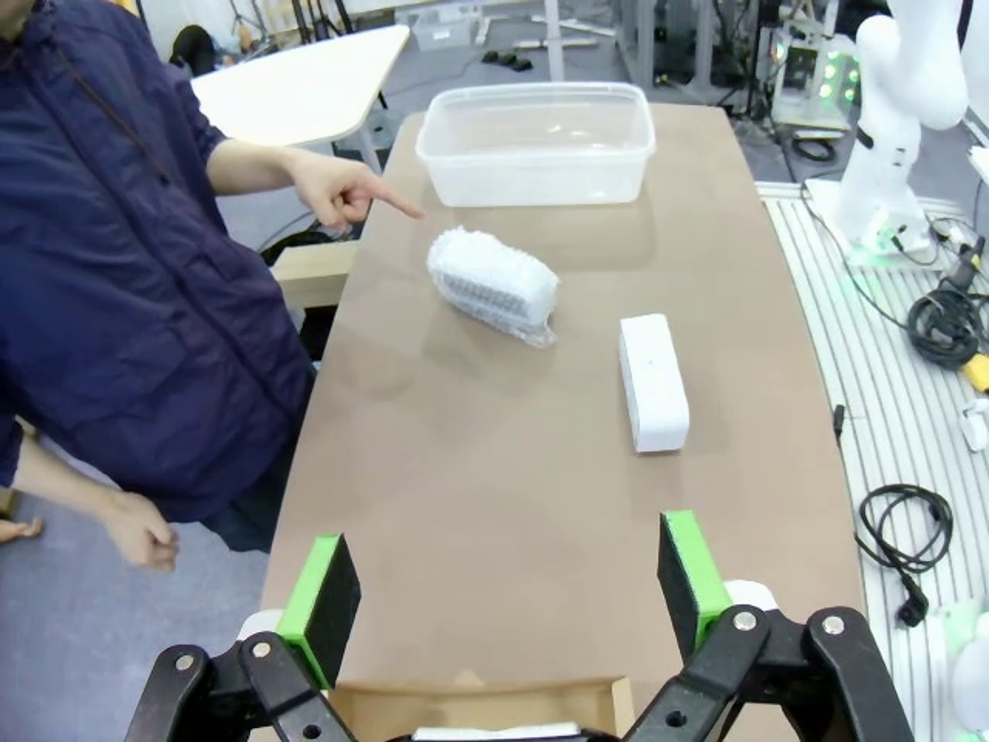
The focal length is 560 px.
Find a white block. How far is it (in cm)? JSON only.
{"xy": [651, 371], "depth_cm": 52.6}
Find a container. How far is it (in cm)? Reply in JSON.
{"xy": [578, 161], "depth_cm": 69.3}
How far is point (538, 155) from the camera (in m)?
0.690
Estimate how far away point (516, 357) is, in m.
0.639
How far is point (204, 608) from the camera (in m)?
1.397
